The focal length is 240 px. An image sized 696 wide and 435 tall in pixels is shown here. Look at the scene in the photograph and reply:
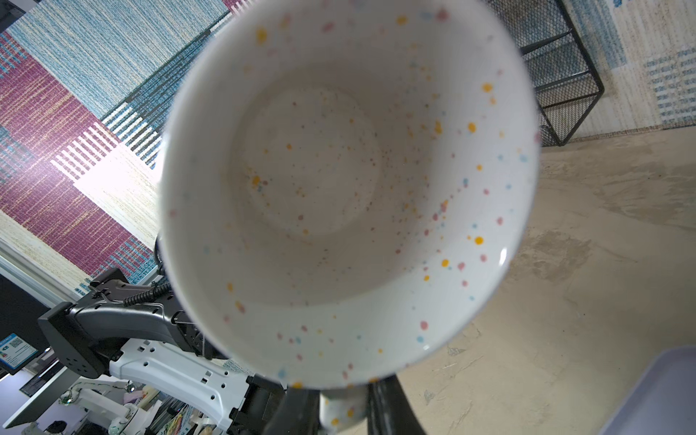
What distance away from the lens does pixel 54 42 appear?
0.526 metres

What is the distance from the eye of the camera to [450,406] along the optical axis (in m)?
0.323

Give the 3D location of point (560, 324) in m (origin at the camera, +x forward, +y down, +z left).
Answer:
(0.301, 0.127, -0.267)

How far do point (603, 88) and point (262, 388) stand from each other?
0.737 metres

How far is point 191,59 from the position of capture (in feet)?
1.970

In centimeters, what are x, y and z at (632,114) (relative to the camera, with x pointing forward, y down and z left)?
(42.1, -16.2, -49.7)

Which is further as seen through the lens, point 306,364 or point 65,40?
point 65,40

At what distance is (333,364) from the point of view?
0.071 metres

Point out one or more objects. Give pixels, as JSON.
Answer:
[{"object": "mug", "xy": [347, 180]}]

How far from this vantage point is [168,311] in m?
0.303

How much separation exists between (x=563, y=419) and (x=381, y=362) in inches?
12.31

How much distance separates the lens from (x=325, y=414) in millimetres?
66

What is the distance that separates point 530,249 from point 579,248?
0.062m

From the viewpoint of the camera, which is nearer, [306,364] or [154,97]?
[306,364]

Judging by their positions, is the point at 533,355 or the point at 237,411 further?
the point at 237,411

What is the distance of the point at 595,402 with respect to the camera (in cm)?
23.7

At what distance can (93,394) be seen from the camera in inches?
38.25

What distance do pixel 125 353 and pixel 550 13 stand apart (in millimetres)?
829
